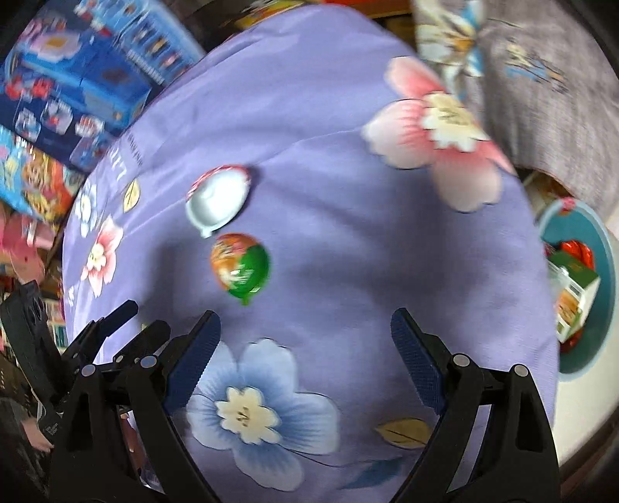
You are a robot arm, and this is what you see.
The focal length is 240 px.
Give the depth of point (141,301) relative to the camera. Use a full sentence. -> The range from the camera to point (141,301) is 24.6 cm.
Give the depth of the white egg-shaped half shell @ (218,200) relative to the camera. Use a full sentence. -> The range from the camera to the white egg-shaped half shell @ (218,200) is 22.3 cm.
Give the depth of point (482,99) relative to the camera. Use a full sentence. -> The range from the camera to point (482,99) is 29.3 cm.
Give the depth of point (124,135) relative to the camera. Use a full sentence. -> The range from the camera to point (124,135) is 30.6 cm.
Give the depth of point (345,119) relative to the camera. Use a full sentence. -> The range from the camera to point (345,119) is 19.8 cm.
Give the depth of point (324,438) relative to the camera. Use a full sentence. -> The range from the camera to point (324,438) is 14.5 cm.
